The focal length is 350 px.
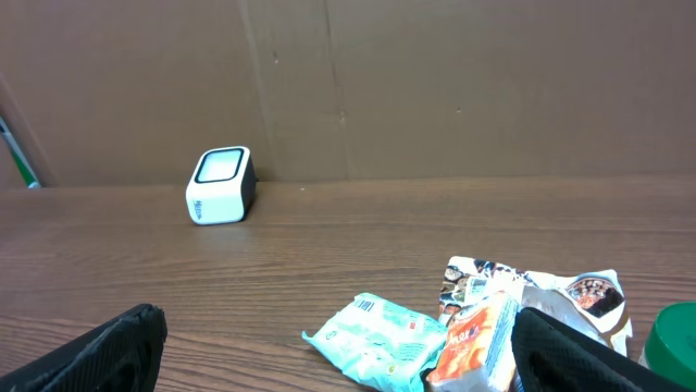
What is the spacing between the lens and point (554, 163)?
56.6cm

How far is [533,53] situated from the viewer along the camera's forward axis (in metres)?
0.506

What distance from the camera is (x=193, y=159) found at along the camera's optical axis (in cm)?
74.4

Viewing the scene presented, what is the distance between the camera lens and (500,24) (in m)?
0.500

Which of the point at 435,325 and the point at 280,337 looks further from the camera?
the point at 280,337

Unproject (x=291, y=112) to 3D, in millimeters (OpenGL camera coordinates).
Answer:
(-96, 148, -639)

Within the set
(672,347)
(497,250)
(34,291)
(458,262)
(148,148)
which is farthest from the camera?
(148,148)

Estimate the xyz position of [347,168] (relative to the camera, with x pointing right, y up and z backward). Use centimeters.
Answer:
(0.5, 4.9, -65.9)

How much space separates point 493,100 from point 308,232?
349 millimetres

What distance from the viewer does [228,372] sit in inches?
12.01

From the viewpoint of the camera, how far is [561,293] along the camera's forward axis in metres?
0.308

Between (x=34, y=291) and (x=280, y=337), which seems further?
(x=34, y=291)

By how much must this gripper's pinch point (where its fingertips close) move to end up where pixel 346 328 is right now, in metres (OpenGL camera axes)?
(0.002, -0.082, -0.213)

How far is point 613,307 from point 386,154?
40.7 centimetres

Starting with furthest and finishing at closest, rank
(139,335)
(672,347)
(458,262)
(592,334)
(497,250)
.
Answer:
(497,250) → (458,262) → (592,334) → (672,347) → (139,335)

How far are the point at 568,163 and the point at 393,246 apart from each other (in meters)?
0.337

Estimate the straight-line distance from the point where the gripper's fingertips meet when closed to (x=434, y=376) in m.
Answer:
0.171

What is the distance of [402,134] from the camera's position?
60.6cm

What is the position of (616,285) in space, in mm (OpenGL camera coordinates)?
(227, -76, -293)

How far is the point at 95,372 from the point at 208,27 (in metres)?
0.660

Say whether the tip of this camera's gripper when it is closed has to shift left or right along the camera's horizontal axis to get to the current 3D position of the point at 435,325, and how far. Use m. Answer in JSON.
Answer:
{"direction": "right", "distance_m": 0.072}

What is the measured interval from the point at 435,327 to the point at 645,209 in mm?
373

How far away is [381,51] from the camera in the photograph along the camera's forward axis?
557 millimetres

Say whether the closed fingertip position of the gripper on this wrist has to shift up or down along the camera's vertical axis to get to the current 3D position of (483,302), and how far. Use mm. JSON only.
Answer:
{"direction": "down", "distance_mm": 43}

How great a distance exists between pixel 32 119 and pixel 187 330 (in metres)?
0.805

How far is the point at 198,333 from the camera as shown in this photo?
0.353m

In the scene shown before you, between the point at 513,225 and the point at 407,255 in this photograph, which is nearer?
the point at 407,255
